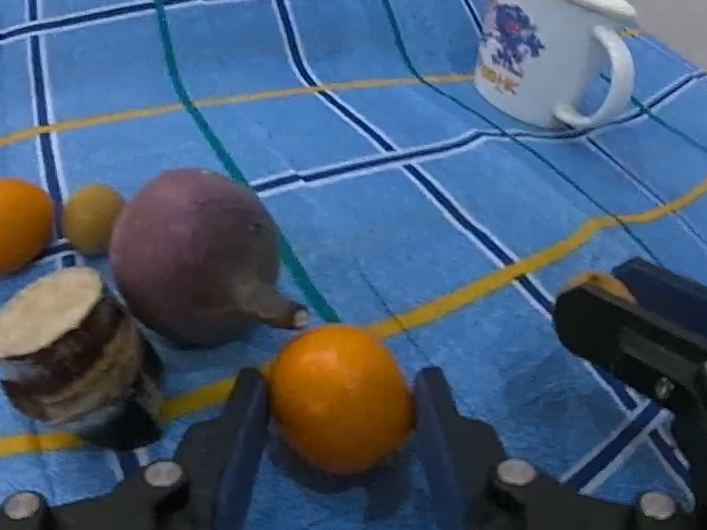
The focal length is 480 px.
> Estimate how far from the lens the blue checked cloth is. Report lengths in millimetres. No need to be exact.
Close to 207mm.
> Could you tell me the width of the round orange fruit at column 342, row 406, in millimetres? No need to be exact.
33mm wide.
